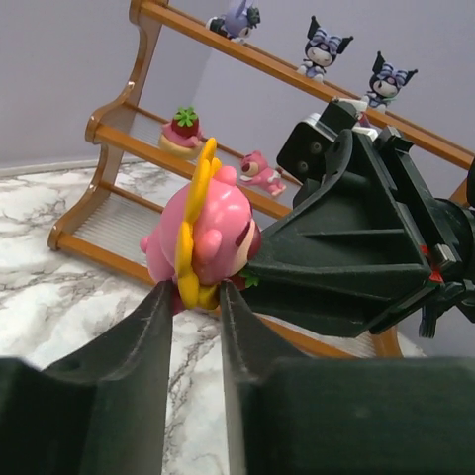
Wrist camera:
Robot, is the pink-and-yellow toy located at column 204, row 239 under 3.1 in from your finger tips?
Yes.

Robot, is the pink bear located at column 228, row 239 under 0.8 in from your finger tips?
No.

